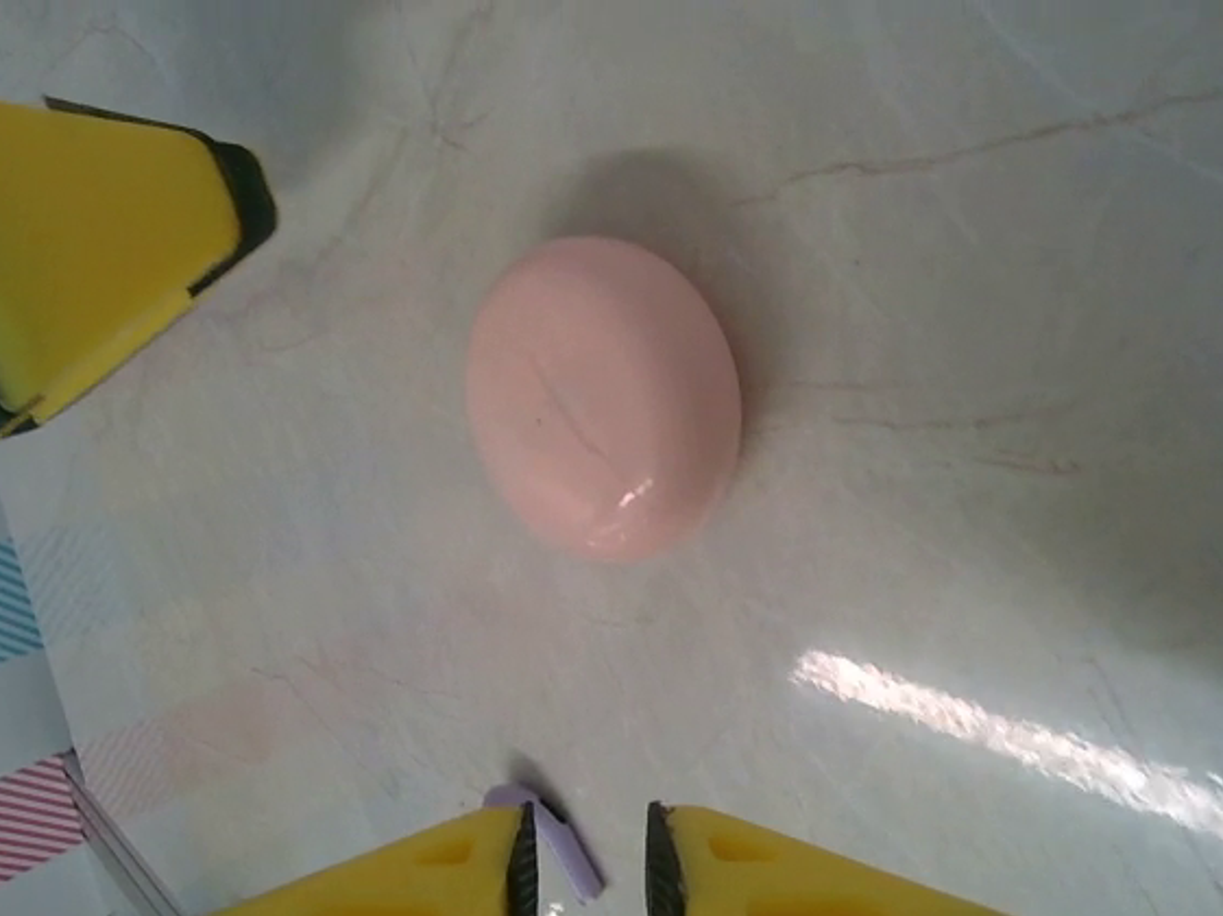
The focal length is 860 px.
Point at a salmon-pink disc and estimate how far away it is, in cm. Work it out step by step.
Position in the image: (604, 393)
Endpoints: (530, 251), (674, 539)
Apparent span = √((674 − 530)² + (539 − 251)²) = 322 px
Real span ≈ 4.8 cm
Distance = focal length × real span / apparent span = 860 × 4.8 / 322 = 12.8 cm
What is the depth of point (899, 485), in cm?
11.3
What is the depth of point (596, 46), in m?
0.126
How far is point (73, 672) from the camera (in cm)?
52.1
